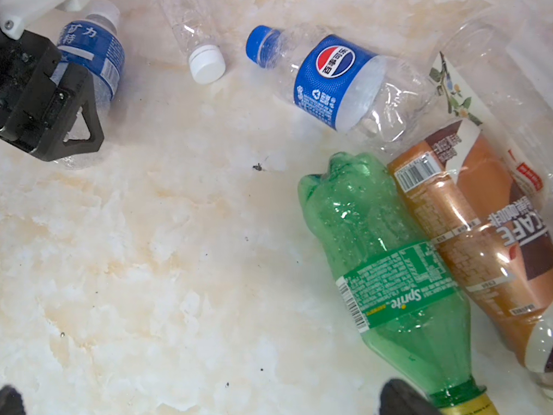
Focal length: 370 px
[request] what depth is the table at (x=88, y=278) at
Give it in cm.
[reply] around 29 centimeters
[request] What's the z-distance of the point at (x=134, y=344) from the camera (cm)?
[reply] around 27 centimeters
[request] Does the point at (x=231, y=48) appear closer to the camera than the point at (x=538, y=158) in this picture?
[reply] no
[request] Based on this photo, what's the distance between the table at (x=88, y=278) and the point at (x=231, y=48) (cm)?
[reply] around 25 centimeters
[request] For my depth test, please say which of the point at (x=456, y=225) and the point at (x=283, y=8) is the farther object.
[reply] the point at (x=283, y=8)
